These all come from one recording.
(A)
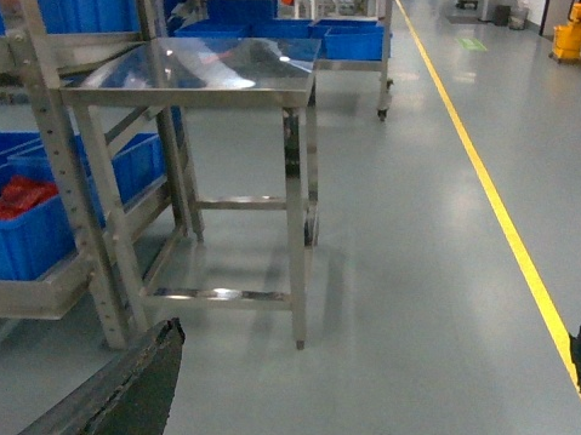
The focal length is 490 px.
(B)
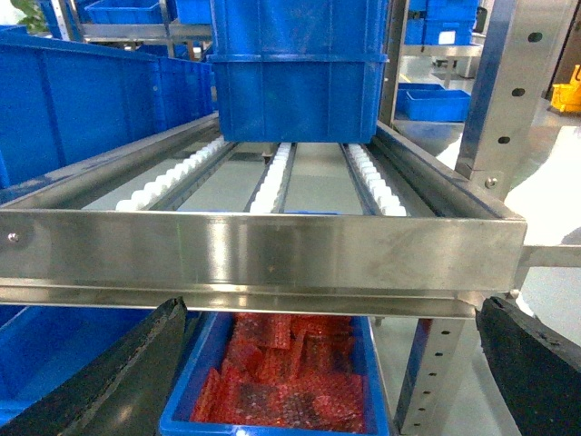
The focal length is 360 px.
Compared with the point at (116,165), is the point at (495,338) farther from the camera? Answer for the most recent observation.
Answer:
no
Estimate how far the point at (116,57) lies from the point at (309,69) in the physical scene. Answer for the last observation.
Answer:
The distance is about 1.1 feet.
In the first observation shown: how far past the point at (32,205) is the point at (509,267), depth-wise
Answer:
That's about 1.0 feet.
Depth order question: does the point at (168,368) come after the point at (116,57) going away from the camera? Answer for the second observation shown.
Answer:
no
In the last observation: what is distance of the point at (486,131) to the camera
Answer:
Estimated at 1.3 feet.
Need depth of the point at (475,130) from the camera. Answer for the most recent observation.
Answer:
The point at (475,130) sits about 1.3 feet away.
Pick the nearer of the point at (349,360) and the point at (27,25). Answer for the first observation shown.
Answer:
The point at (27,25), by the look of it.
